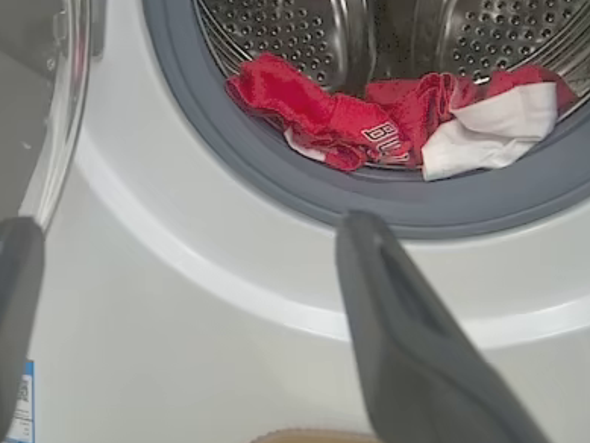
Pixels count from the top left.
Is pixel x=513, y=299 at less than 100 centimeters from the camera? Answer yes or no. Yes
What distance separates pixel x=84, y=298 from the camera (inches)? I'd estimate 20.0 inches.
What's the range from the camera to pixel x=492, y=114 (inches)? I'd say 20.3 inches.
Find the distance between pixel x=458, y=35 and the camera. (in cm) Approximately 70.0 centimeters.
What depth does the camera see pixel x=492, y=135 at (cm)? It's roughly 52.2 centimeters from the lens.
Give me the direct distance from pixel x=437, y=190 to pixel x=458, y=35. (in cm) About 26.3 centimeters.
